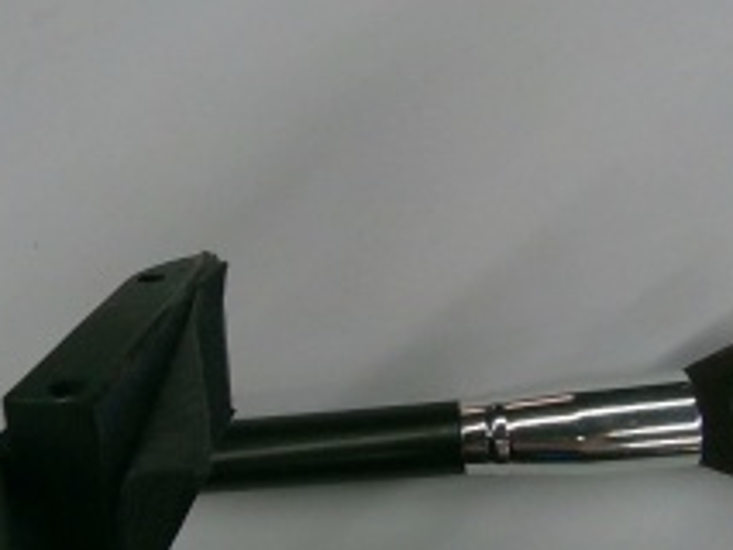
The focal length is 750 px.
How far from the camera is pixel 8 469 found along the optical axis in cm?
6.9

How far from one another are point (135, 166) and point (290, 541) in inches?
4.16

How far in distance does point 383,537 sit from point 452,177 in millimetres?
90

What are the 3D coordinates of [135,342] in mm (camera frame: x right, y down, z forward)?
(-23, 7, 78)

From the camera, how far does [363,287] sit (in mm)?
189

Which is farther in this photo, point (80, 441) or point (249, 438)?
point (249, 438)

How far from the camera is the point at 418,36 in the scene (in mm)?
200

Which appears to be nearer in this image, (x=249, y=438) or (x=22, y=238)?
(x=249, y=438)

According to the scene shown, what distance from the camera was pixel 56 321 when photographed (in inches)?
7.83

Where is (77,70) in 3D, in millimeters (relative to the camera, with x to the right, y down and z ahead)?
(-80, -57, 213)

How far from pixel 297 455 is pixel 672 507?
0.087 metres

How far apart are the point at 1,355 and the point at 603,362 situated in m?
0.153

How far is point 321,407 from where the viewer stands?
0.185 meters

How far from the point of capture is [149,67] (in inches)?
8.25

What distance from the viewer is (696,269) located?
177 mm

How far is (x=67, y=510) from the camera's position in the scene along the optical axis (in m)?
0.070

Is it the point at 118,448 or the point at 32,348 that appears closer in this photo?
the point at 118,448
